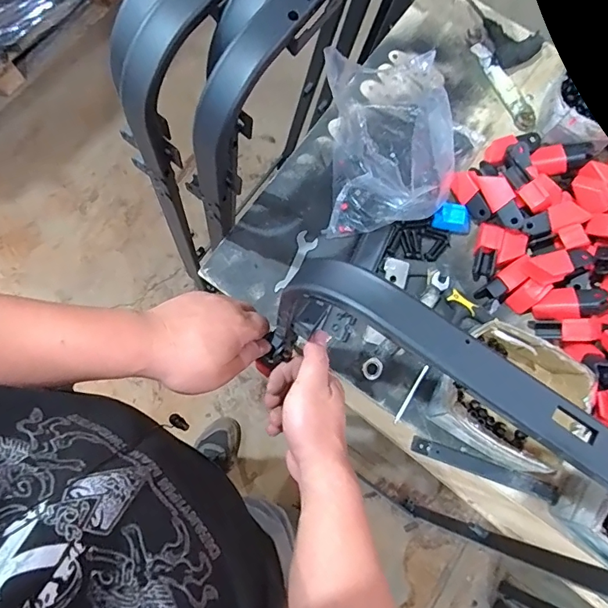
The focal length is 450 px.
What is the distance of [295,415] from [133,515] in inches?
6.23

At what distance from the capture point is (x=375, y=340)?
601 mm

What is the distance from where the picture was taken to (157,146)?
443 millimetres

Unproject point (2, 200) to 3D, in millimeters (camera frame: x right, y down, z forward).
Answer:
(-951, -325, 1421)

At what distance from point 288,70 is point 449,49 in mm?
837

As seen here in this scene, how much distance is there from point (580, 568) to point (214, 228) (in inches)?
25.89

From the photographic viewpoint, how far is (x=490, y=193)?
1.992ft

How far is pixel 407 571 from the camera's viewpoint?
124.0 centimetres

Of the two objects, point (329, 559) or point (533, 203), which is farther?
point (533, 203)

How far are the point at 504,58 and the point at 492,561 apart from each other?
1.274 m

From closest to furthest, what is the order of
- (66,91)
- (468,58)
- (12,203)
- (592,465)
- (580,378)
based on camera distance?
(592,465) < (580,378) < (468,58) < (12,203) < (66,91)

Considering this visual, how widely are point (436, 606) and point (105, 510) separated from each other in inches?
53.07

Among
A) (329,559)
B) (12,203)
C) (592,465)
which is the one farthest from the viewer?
(12,203)

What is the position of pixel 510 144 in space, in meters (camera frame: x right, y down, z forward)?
(0.298, -0.231, 0.651)

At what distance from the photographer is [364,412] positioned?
118.1cm

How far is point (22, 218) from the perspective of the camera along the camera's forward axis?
1.419 metres

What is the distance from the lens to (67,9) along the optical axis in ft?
4.617

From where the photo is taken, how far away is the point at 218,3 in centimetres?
36.1

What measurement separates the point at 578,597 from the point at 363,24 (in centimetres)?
141.9

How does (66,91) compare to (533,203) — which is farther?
(66,91)

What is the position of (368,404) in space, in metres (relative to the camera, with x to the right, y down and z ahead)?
(0.169, 0.261, 1.173)

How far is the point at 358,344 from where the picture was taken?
0.603 m

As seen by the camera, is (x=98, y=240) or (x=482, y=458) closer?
(x=482, y=458)
